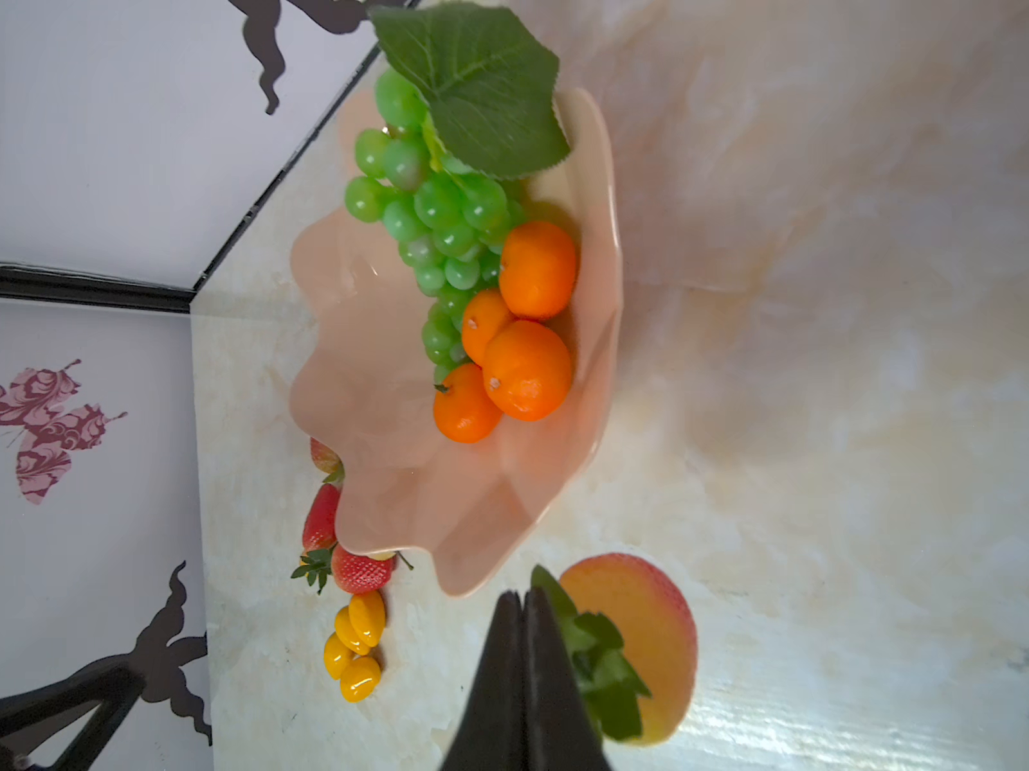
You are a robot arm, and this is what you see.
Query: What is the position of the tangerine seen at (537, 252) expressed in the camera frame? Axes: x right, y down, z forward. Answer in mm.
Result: 5, -49, 189
